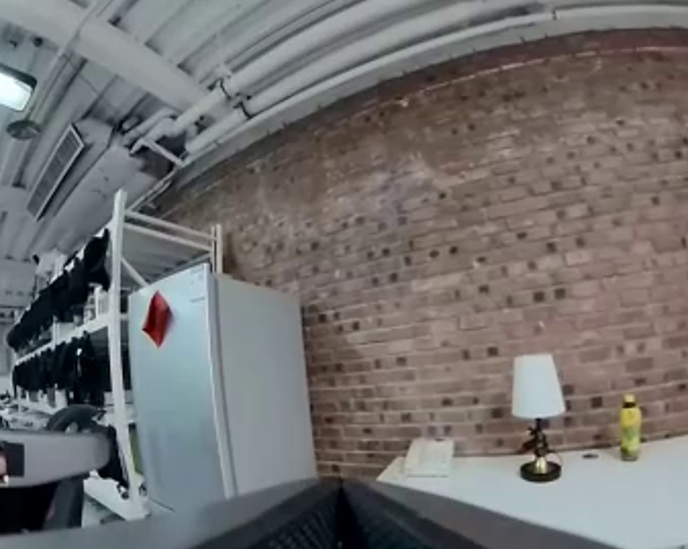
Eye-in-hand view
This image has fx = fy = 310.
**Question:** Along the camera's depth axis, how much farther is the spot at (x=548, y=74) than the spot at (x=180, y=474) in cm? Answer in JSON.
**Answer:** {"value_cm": 34}

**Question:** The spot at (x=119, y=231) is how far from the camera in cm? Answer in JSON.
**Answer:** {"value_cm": 118}

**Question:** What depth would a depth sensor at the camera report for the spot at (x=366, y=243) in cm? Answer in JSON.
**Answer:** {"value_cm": 138}

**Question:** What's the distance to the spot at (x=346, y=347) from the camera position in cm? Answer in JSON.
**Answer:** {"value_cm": 133}

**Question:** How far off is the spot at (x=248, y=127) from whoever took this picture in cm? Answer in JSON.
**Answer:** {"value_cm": 164}

